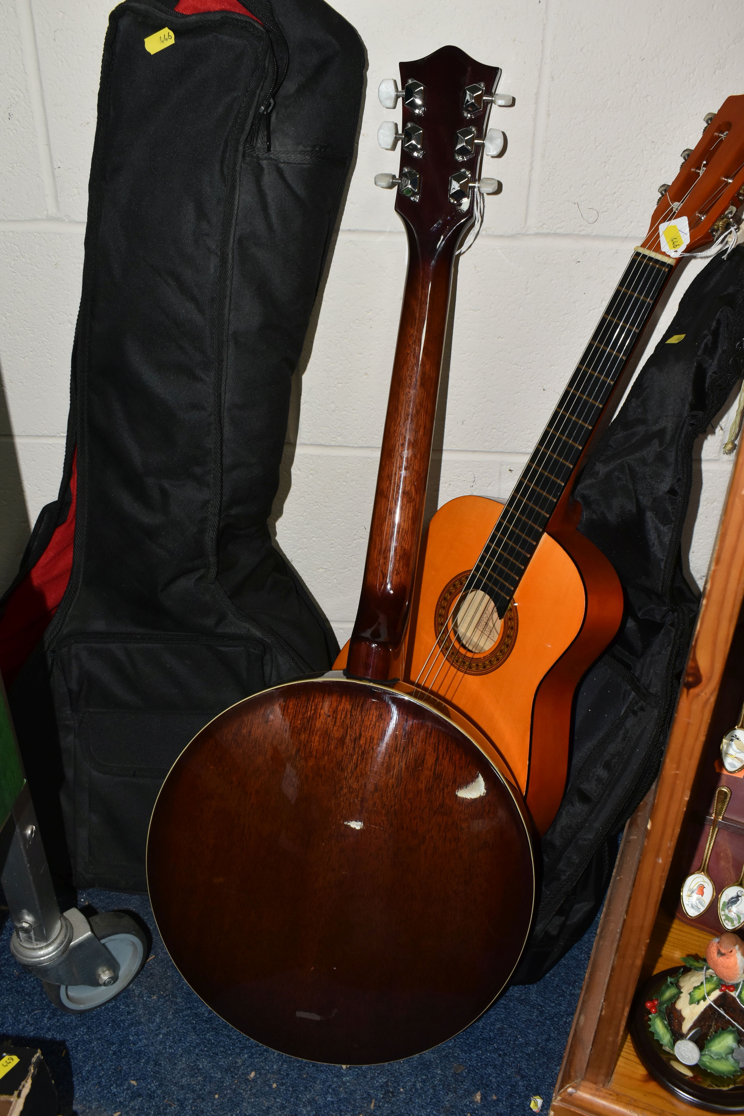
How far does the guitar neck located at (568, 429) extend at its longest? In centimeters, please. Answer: 36.7
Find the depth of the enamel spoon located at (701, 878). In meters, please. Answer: 0.870
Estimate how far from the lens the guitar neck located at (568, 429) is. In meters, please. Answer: 0.935
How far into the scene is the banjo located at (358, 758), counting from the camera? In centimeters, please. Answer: 84.9
